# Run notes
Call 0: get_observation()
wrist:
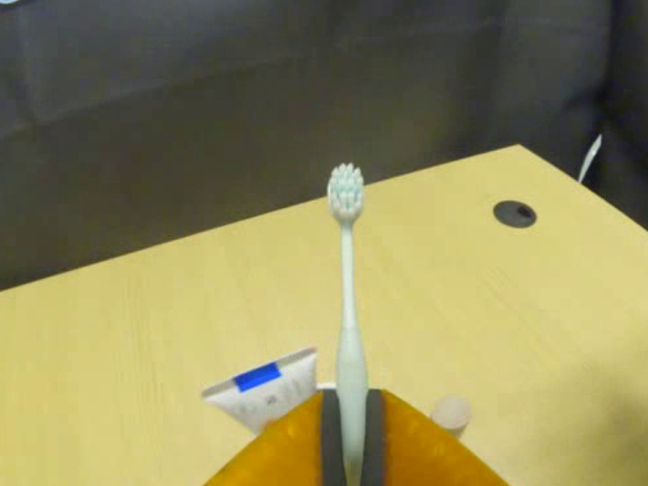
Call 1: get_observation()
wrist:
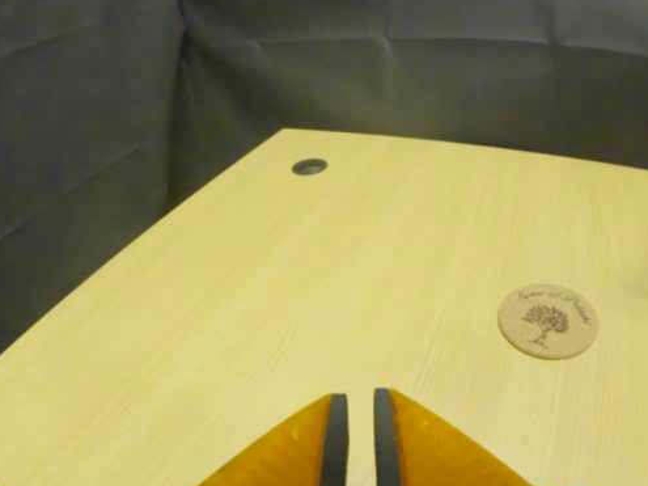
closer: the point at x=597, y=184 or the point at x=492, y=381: point at x=492, y=381
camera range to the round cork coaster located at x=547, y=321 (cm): 32.7
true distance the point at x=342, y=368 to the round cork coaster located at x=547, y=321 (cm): 18.8
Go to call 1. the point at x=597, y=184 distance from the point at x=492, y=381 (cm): 43.2
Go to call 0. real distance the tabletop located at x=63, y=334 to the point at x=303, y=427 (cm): 39.7
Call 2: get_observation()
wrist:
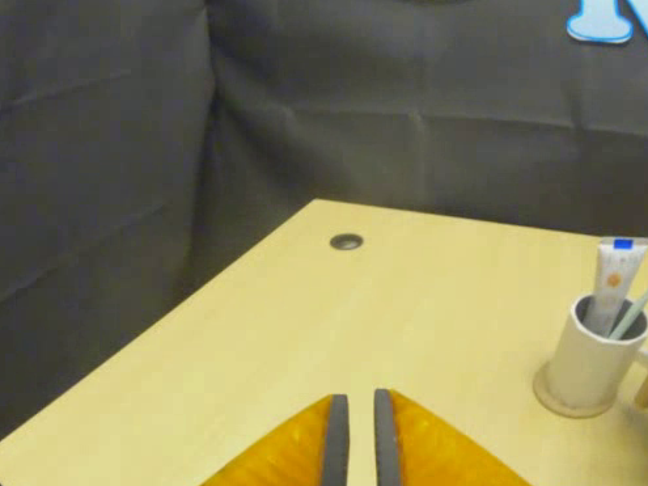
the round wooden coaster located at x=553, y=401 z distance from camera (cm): 34.3
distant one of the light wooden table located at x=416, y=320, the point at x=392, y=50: point at x=392, y=50
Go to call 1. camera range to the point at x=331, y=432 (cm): 11.5
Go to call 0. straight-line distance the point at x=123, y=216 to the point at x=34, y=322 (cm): 21.6
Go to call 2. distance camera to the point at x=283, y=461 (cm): 10.0
